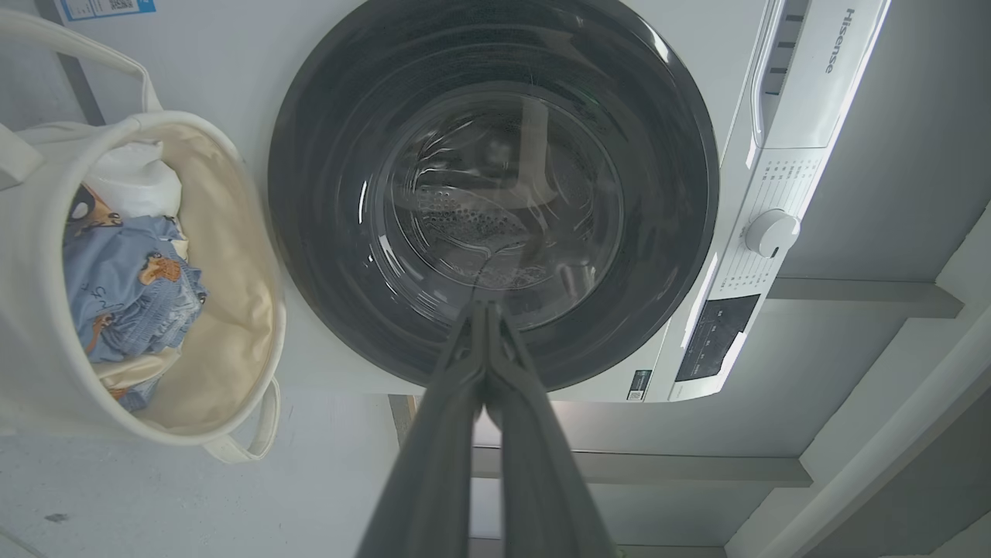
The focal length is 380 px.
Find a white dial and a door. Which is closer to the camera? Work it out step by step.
White dial: pixel (769, 232), depth ≈ 43.2 cm
Door: pixel (495, 194), depth ≈ 48.5 cm
Compare the depths: 43.2 < 48.5
Closer: white dial
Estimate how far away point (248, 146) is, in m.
0.409
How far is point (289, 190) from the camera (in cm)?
40.0
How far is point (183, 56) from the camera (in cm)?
36.5
